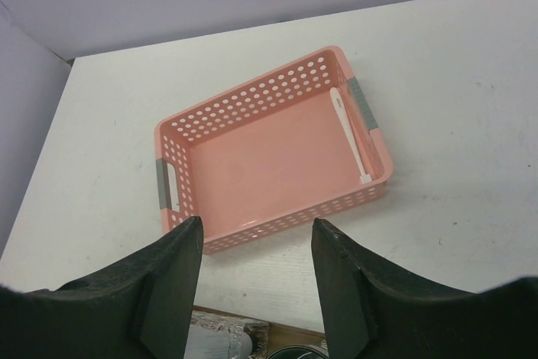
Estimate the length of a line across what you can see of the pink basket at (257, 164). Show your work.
Physical size ≈ 29.7 cm
Opposite edges: (160, 205), (371, 113)
Apparent size = √((371 - 160)² + (205 - 113)²) = 230 px
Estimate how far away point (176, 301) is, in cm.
10.2
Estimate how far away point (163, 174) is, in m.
0.472
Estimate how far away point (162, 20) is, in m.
0.660
